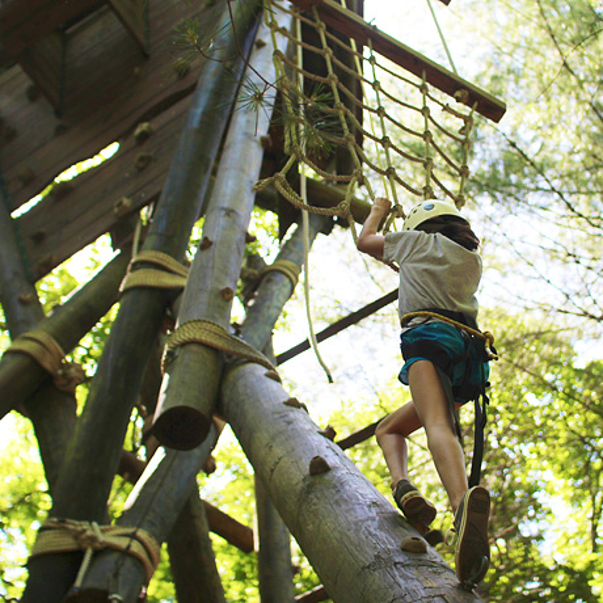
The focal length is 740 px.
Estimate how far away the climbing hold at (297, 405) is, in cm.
248.6
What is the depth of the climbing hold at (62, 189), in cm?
485.2
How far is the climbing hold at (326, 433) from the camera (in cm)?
242.0
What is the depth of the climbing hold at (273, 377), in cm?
280.5
